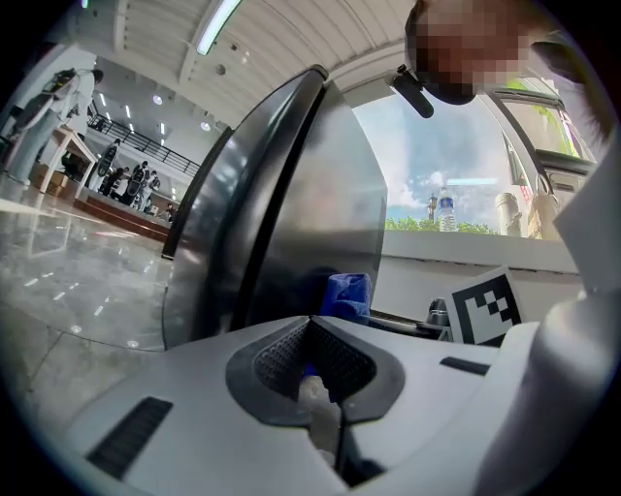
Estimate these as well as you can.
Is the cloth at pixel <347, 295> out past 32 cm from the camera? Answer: No.
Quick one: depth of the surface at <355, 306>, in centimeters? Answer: 15.3 cm.
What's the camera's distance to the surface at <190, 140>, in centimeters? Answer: 508.4 cm.
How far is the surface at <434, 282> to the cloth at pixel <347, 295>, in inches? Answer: 16.3 in.
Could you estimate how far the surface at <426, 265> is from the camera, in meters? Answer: 0.409 m.
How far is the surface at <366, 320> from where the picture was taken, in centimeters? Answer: 14.2 cm.
